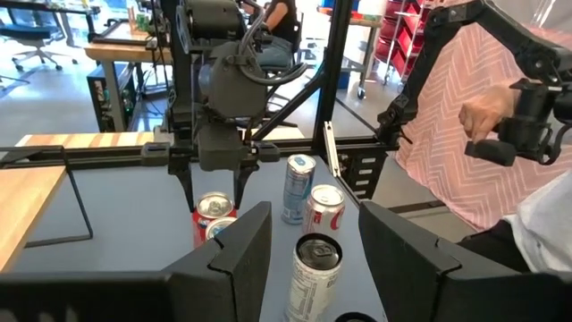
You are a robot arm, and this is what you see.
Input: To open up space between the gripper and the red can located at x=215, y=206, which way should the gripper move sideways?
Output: right
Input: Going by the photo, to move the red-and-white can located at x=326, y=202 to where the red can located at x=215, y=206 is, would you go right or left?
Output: left
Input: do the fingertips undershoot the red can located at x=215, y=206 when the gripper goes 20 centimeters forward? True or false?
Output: true
